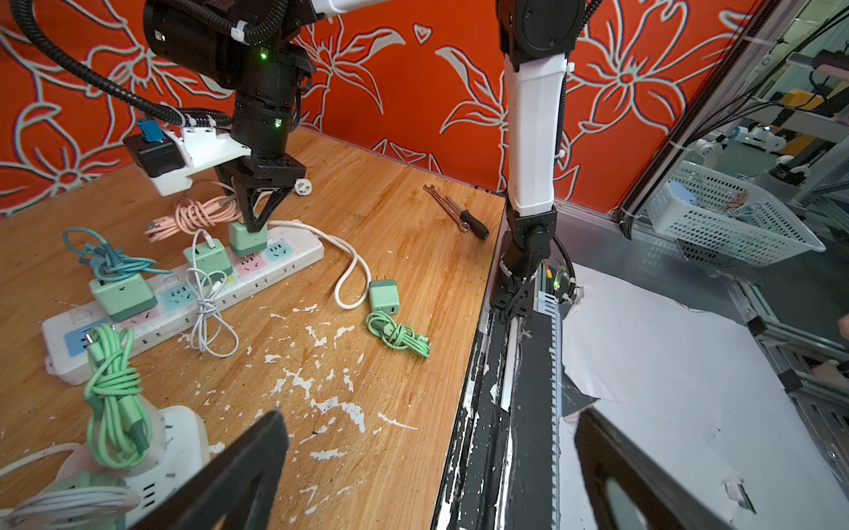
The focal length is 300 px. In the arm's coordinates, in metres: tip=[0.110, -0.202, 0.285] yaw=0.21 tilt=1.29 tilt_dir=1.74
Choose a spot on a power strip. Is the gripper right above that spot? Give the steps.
Power strip: at (296, 249)
Spot straight below the gripper: below the picture
Gap right in the picture: about -0.169 m
Gap up in the picture: about 0.313 m
Picture right, in the arm's axes = (cos(yaw), sin(yaw)) = (cos(0.21), sin(0.21)) = (0.978, 0.208)
Picture up, in the arm's axes = (-sin(yaw), cos(yaw)) = (-0.208, 0.978)
Move = gap right * picture right + gap up * picture up = -0.169 * (0.978, 0.208) + 0.313 * (-0.208, 0.978) = (-0.230, 0.271) m
Target = tip + move = (0.110, -0.202) + (-0.230, 0.271) = (-0.120, 0.069) m
Distance to move = sqrt((-0.230)^2 + 0.271^2) = 0.355 m
Lined up (within 0.02 m)? 0.355 >= 0.02, so no
